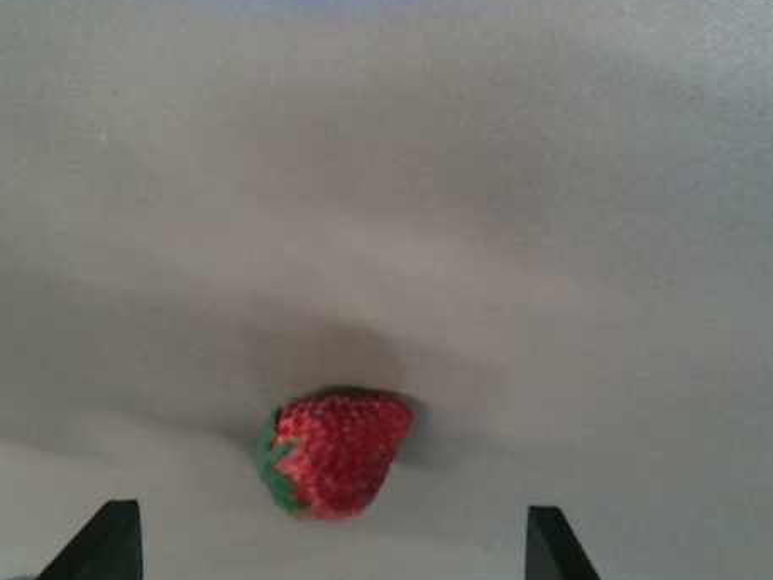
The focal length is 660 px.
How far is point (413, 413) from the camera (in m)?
0.176
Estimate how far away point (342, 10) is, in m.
0.132
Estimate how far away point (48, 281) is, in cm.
16.0
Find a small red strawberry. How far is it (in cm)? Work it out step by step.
Position in the image: (328, 445)
Opposite edges: (269, 418), (384, 475)
Size in the image = sqrt((384 - 269)^2 + (475 - 418)^2) = 128 px
Real size: about 3.2 cm
Distance = focal length * real size / size in the image = 660 * 3.2 / 128 = 16.5 cm
